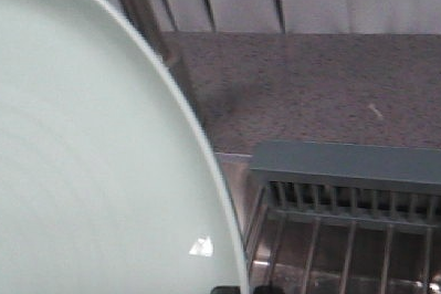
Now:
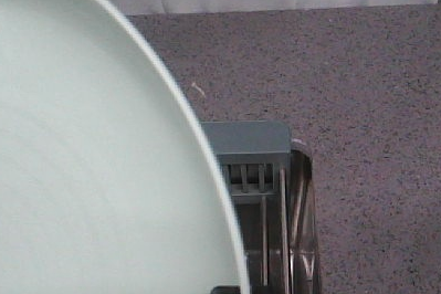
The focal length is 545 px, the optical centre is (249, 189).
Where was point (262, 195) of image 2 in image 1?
[428, 226]
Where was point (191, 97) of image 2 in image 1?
[365, 118]
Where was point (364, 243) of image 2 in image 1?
out of view
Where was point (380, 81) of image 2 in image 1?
out of view
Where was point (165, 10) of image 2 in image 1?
[350, 30]
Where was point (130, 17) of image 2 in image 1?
[316, 34]
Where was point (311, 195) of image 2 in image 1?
out of view
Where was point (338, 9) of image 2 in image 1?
out of view
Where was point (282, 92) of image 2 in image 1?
out of view
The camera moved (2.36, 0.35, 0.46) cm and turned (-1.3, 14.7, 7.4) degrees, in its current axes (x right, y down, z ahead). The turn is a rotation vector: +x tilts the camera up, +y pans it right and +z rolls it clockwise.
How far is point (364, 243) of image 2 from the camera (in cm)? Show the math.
Match in image 1: out of view, so can't triangulate
Estimated depth ≈ 42.9 cm
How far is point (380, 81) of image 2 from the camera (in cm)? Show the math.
Match in image 1: out of view, so can't triangulate
Estimated depth ≈ 52.4 cm
